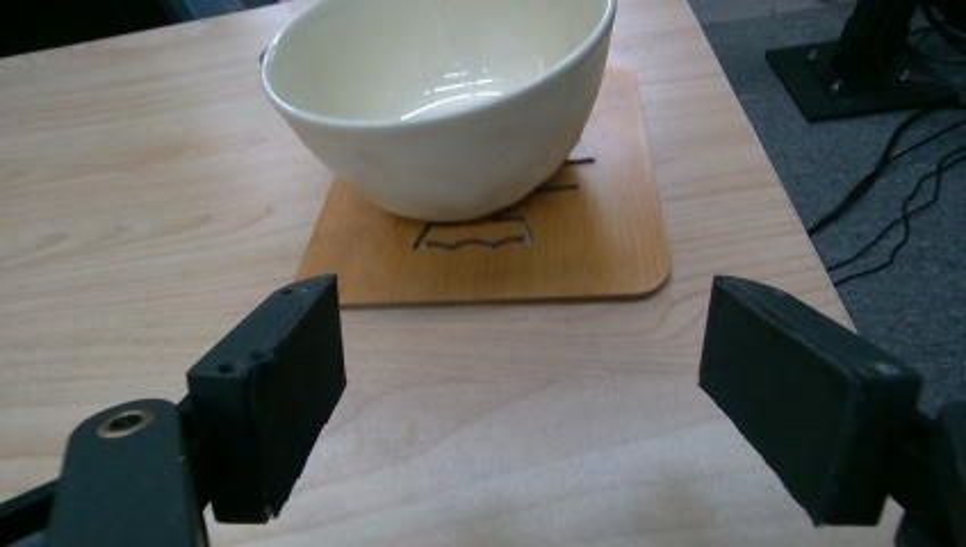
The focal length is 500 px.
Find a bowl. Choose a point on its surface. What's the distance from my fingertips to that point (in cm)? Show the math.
Where the fingertips would meet: at (521, 302), depth ~ 11.2 cm
Bowl: at (440, 96), depth ~ 23.1 cm
Ahead = object depth - fingertip depth = 23.1 - 11.2 = 11.9 cm
Right of the fingertips ~ -2.8 cm
Down from the fingertips ~ -8.9 cm
Total distance = sqrt(ahead**2 + right**2 + down**2) = sqrt(11.9**2 + (-2.8)**2 + (-8.9)**2) = 15.1 cm
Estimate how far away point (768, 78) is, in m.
1.246
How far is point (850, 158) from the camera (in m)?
1.041
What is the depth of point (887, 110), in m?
1.098
